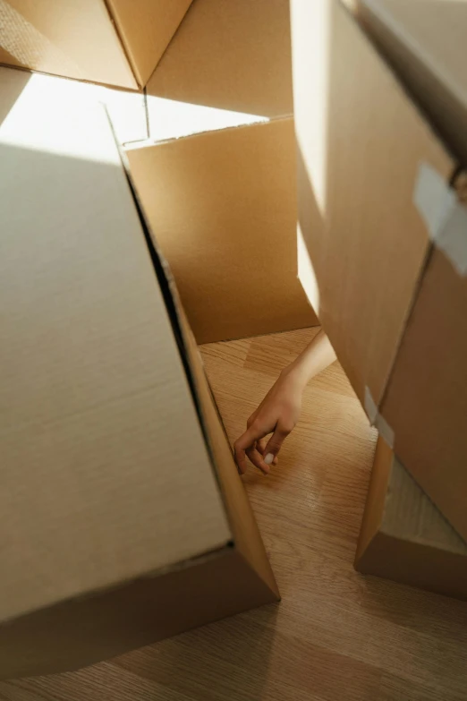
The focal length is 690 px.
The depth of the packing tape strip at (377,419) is 81.7 cm.
